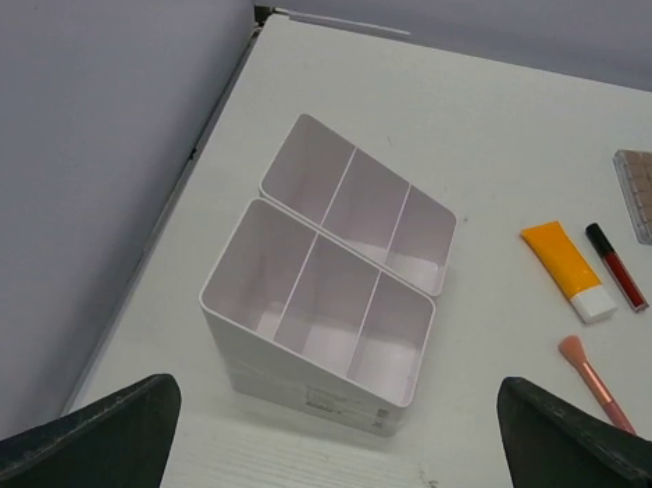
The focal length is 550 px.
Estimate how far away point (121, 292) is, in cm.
52.2
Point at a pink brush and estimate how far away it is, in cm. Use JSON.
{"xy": [594, 384], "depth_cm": 46.5}
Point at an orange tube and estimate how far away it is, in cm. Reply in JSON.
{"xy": [566, 269], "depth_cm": 51.4}
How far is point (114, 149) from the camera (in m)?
0.468
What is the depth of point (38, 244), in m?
0.394
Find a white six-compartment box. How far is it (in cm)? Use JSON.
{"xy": [332, 294], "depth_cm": 44.4}
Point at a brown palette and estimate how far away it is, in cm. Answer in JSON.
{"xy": [649, 195], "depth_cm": 58.0}
